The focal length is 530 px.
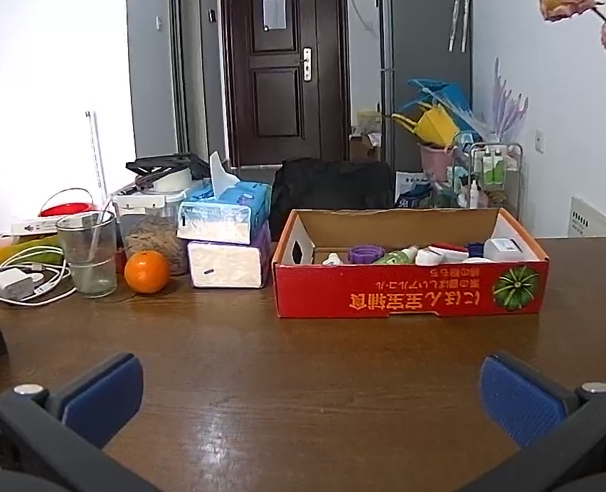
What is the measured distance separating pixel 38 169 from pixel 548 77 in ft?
9.168

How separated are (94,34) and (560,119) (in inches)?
94.79

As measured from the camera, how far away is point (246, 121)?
493.9 cm

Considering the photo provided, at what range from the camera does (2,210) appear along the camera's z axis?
10.003 feet

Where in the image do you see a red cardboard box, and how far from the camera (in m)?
(409, 296), 0.608 m

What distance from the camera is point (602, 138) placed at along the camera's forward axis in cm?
143.1

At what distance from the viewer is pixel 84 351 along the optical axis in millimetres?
566

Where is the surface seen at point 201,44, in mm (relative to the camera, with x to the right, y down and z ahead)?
(-841, -1652, 4108)

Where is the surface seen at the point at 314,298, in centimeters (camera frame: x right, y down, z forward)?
(1.3, 6.1, 61.9)

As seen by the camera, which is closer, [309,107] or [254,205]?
[254,205]

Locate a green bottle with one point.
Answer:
(398, 256)

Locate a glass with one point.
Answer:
[89,254]

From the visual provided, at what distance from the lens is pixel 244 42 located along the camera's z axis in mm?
4692

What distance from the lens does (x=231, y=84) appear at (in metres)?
4.826

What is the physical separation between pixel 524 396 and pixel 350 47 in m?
4.905

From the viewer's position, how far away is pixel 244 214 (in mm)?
686

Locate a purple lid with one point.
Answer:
[364, 254]

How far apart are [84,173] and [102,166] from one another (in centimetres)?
12.7

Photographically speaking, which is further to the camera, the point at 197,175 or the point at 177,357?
the point at 197,175

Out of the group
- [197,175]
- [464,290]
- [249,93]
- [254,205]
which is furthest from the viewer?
[249,93]

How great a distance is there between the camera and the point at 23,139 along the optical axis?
288.0 centimetres
